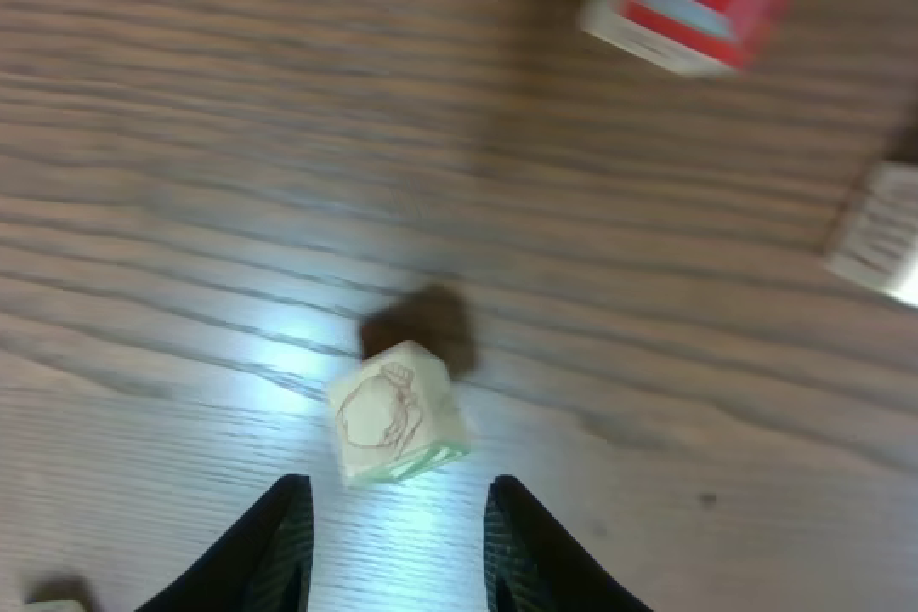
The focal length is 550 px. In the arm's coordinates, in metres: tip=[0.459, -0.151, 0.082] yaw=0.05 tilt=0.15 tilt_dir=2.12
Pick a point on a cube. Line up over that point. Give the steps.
Cube: pixel (402, 434)
Where the gripper would land: (411, 322)
Error right in the picture ≈ -0.001 m
Error up in the picture ≈ -0.020 m
Picture right, in the arm's axes = (cos(yaw), sin(yaw)) = (cos(0.05), sin(0.05)) = (0.999, 0.050)
Picture up, in the arm's axes = (-sin(yaw), cos(yaw)) = (-0.050, 0.999)
Move = error right * picture right + error up * picture up = -0.001 * (0.999, 0.050) + (-0.020) * (-0.050, 0.999) = (0.000, -0.020) m
Target = tip + move = (0.459, -0.151) + (0.000, -0.020) = (0.459, -0.171) m
Length of the move = sqrt(0.000^2 + (-0.020)^2) = 0.02000 m
Already lined up (within 0.02 m)? 0.02000 >= 0.02, so no
